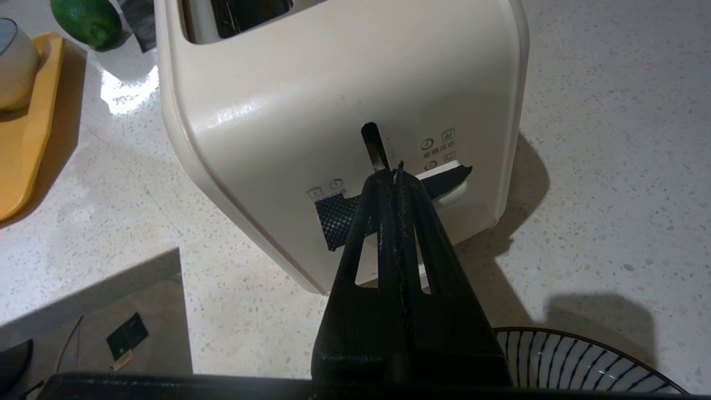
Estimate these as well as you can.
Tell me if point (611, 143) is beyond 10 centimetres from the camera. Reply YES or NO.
YES.
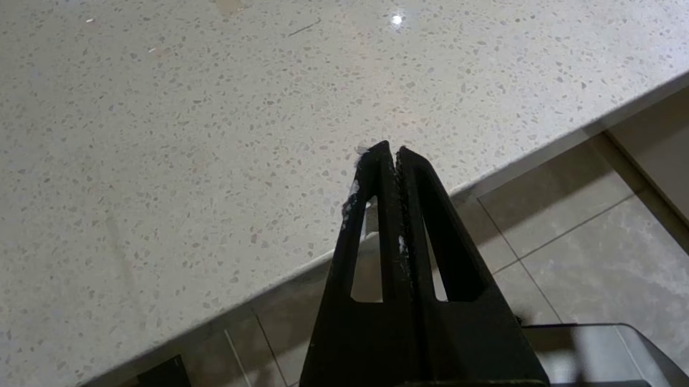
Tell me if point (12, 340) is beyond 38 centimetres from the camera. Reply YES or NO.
NO.
